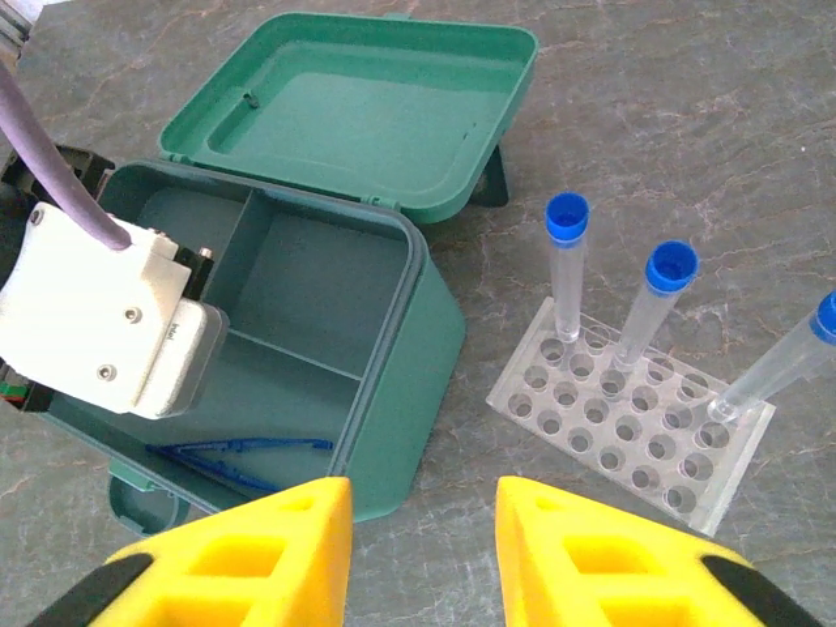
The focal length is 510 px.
- Give the horizontal offset in the image from the fingertips to the rack at x=588, y=433. A rough figure will do. Use a full sentence.
- Taken left-right from the claw, the rack at x=588, y=433 is located 10 centimeters right.
- How far ahead, along the approach direction, is the rack at x=588, y=433 from the gripper fingers? A rough figure will do. Use a full sentence.
- Along the tool axis, the rack at x=588, y=433 sits beyond the tool tip by 17 centimeters.
- How far away from the viewer does the case at x=406, y=379 sit? A rough figure will do. Use a full sentence.
- The camera's distance to the case at x=406, y=379 comes out to 26 centimeters.
